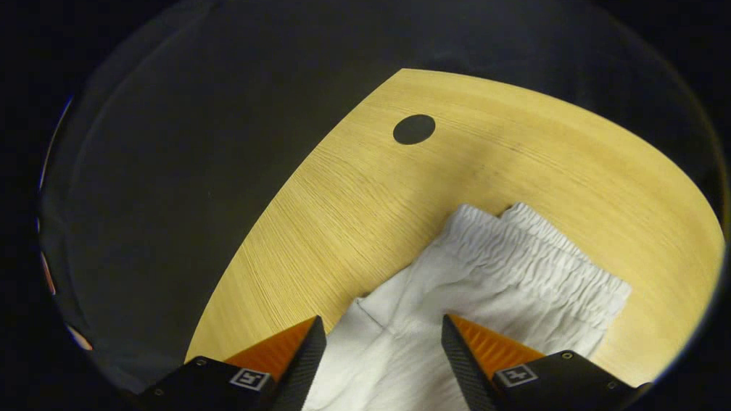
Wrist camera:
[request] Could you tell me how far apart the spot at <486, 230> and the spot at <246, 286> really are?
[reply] 32.7 cm
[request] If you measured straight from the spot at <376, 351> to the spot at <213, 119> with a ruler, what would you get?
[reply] 32.0 cm
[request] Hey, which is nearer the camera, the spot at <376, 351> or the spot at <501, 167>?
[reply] the spot at <376, 351>
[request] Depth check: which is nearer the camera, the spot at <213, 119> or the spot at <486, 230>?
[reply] the spot at <486, 230>
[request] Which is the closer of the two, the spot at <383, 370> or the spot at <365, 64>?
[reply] the spot at <383, 370>
